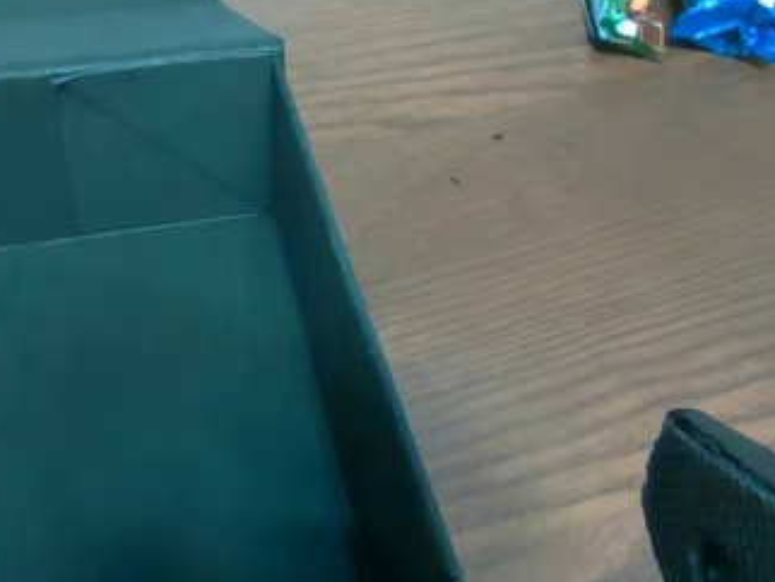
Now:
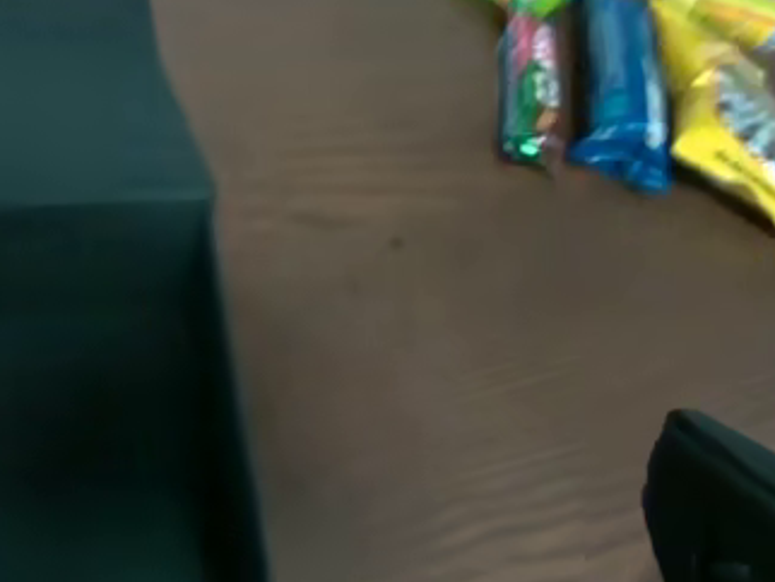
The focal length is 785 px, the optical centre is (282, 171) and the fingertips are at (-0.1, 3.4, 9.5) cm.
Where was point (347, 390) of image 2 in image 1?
[463, 273]
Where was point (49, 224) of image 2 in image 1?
[118, 96]
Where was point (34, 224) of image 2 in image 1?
[103, 98]
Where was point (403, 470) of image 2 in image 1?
[538, 343]
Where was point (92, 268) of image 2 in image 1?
[170, 152]
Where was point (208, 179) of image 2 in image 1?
[274, 38]
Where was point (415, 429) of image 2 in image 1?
[546, 303]
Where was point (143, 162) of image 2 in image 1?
[207, 35]
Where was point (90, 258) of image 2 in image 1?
[166, 140]
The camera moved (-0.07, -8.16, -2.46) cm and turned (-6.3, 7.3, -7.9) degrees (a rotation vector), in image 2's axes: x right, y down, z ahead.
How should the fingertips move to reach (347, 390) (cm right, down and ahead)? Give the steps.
Match in image 1: (463, 273)
Lens distortion: small
Without the rotation = (463, 273) rotated by (6.3, -7.3, 7.9) degrees = (350, 202)
Parallax in y = 202 - 390 = -188 px
Pixels from centre = 202 - 171 = 31 px
Depth = (focal length * move down - pixels from centre * move ahead) / parallax = (785 * (-8.16) - 31 * (-2.46)) / (-188) = (-6405.6 - (-76.26)) / (-188) = -6329.34 / (-188) = 33.7 cm
Right of the camera = (x - centre x) * depth / focal length = (347 - 282) * 33.7 / 785 = 2.8 cm
Down from the camera = (y - centre y) * depth / focal length = (390 - 171) * 33.7 / 785 = 9.4 cm
Offset = (right, down, depth) - fingertips = (2.8, 9.4, 33.7) - (-0.1, 3.4, 9.5) = (2.9, 6.0, 24.2) cm
Would the fingertips close on that exact spot? no
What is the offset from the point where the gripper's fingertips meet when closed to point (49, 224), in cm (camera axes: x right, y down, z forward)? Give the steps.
Match in image 1: (118, 96)
Lens distortion: small
Without the rotation = (118, 96) rotated by (6.3, -7.3, 7.9) degrees = (25, -27)
Parallax in y = -27 - 224 = -251 px
Pixels from centre = -27 - 171 = -198 px
Depth = (focal length * move down - pixels from centre * move ahead) / parallax = (785 * (-8.16) - (-198) * (-2.46)) / (-251) = (-6405.6 - 487.08) / (-251) = -6892.68 / (-251) = 27.5 cm
Right of the camera = (x - centre x) * depth / focal length = (49 - 282) * 27.5 / 785 = -8.2 cm
Down from the camera = (y - centre y) * depth / focal length = (224 - 171) * 27.5 / 785 = 1.9 cm
Offset = (right, down, depth) - fingertips = (-8.2, 1.9, 27.5) - (-0.1, 3.4, 9.5) = (-8.1, -1.5, 18.0) cm
Would the fingertips close on that exact spot? no
